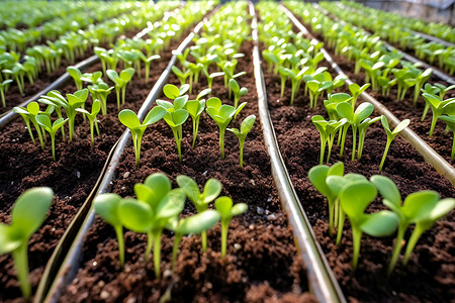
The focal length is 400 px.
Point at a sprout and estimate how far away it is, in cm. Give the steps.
Position in the image: (152, 211)
Edge pixels: (157, 278), (158, 173)
Apparent size = sqrt((158 - 157)**2 + (278 - 173)**2) = 105 px
Actual size ~ 5.9 cm
Depth = focal length * actual size / apparent size = 400 * 5.9 / 105 = 22.5 cm
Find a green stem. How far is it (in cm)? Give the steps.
Position in the image: (22, 269)
Edge pixels: (20, 245), (26, 299)
Apparent size = sqrt((26 - 20)**2 + (299 - 245)**2) = 54 px
Actual size ~ 2.9 cm
Depth = focal length * actual size / apparent size = 400 * 2.9 / 54 = 21.5 cm
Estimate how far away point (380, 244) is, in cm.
27.1
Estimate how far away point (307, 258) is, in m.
0.25
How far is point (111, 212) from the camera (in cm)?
22.6
